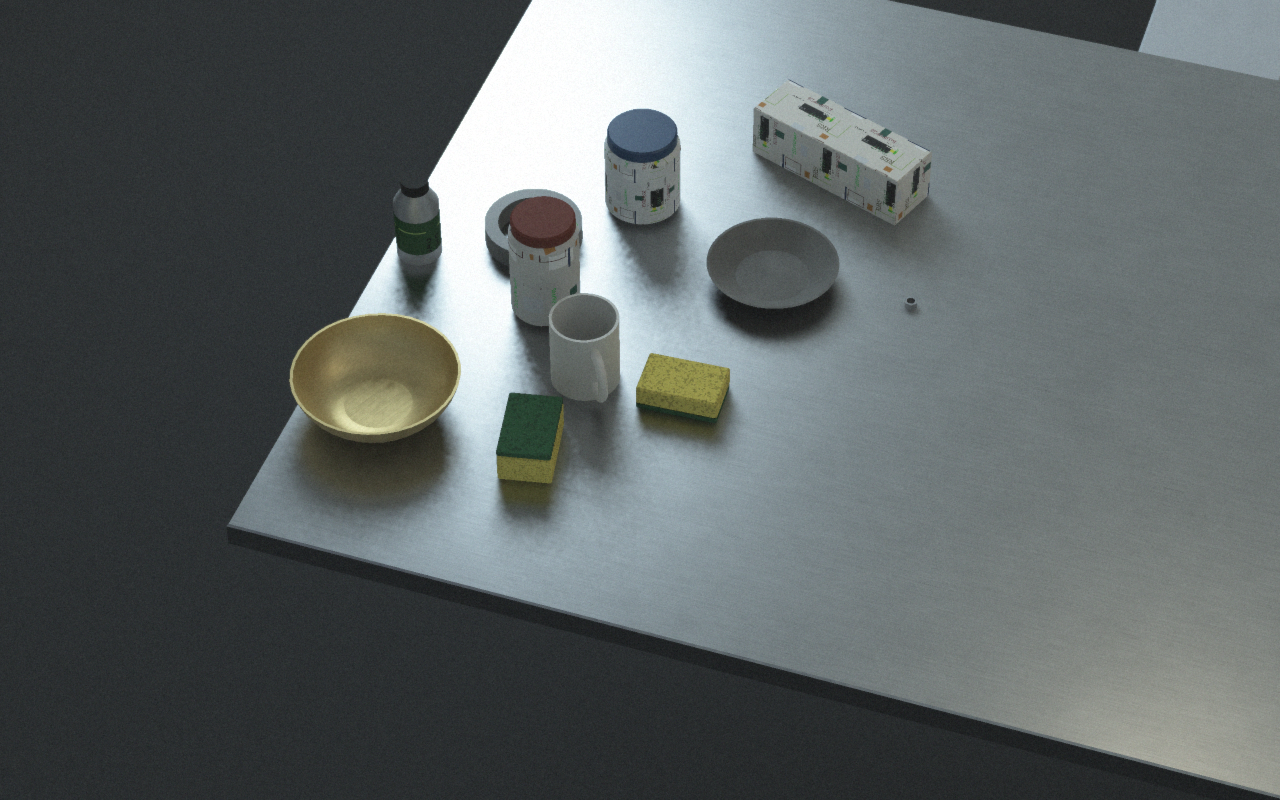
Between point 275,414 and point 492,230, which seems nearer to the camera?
point 492,230

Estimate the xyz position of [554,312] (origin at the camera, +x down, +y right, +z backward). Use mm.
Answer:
(-89, -87, -3158)

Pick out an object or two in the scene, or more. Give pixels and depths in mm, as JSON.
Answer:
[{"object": "bowl", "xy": [375, 377], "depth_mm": 3200}, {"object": "bottle", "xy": [417, 220], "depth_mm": 3277}]

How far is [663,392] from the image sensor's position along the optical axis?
3.149m

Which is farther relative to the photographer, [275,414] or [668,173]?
[275,414]

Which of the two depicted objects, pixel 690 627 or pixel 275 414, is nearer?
pixel 690 627

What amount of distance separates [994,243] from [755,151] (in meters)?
0.294

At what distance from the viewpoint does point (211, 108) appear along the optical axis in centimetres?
487.1

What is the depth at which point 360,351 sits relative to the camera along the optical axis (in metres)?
3.208

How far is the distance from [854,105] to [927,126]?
8.8 cm

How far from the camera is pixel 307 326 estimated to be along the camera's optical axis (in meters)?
4.528

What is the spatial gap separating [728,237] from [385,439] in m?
0.467

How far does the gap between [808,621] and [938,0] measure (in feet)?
7.452

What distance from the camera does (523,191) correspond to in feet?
11.055

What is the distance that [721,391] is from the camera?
315.2 cm

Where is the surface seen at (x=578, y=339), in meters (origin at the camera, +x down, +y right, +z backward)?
(-0.063, -0.064, -3.213)

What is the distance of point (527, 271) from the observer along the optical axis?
319.7 centimetres

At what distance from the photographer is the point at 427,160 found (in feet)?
15.689
